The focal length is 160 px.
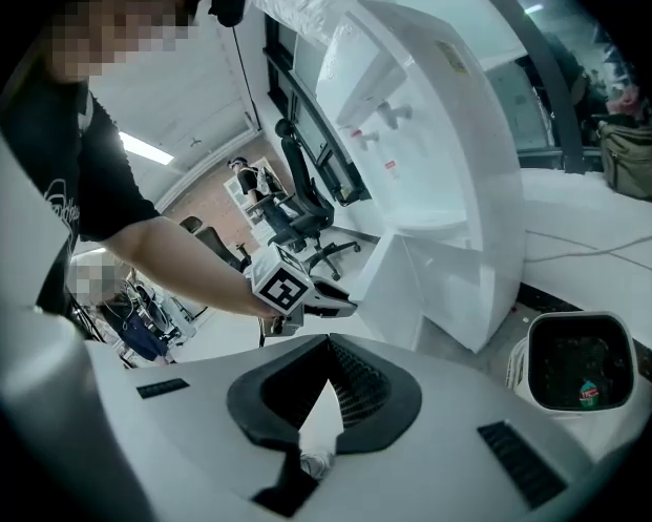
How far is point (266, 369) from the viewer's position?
0.06 m

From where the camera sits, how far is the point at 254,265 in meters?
0.25

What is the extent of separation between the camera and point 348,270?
1.26 metres

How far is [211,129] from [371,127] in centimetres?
360.1

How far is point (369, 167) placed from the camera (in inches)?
14.12

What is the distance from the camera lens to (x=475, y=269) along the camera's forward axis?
0.28 m

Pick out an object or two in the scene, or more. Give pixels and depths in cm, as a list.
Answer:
- dispenser (435, 180): 23.0 cm

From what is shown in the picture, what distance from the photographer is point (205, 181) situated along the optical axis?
2.80 m

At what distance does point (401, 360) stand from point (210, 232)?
189.6cm

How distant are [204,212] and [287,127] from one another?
10.489 feet

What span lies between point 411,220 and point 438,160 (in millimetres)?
139

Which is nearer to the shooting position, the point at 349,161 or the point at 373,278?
the point at 373,278

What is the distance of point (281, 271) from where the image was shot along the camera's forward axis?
209 mm

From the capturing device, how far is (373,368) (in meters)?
0.07

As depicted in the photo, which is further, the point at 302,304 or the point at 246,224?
the point at 246,224

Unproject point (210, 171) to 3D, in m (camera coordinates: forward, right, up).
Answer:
(2.765, -2.557, 1.936)

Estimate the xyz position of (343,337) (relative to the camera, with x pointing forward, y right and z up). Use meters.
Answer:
(0.099, 0.011, -0.050)

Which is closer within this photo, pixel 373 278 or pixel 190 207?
pixel 373 278
